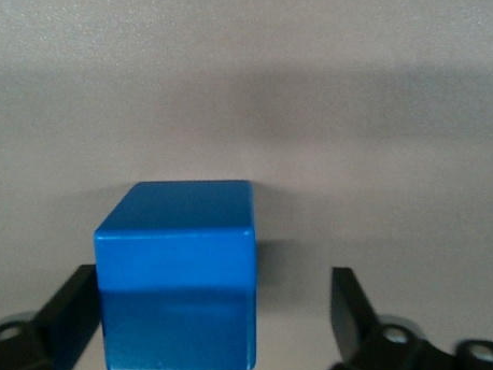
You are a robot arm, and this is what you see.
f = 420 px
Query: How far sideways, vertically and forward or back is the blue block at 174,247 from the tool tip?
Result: left: 1.1 cm / up: 2.9 cm / back: 3.8 cm
